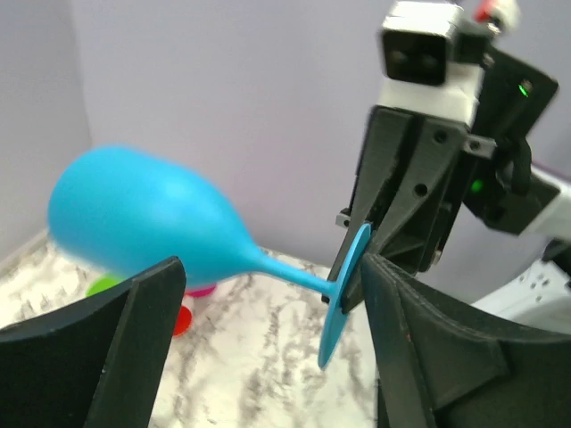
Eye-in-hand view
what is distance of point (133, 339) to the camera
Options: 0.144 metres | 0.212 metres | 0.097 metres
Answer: 0.097 metres
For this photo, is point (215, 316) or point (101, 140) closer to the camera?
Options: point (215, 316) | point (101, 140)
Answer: point (215, 316)
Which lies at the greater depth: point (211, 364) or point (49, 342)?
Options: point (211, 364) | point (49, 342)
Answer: point (211, 364)
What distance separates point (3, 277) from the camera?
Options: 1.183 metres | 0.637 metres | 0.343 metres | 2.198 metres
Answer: 0.637 metres
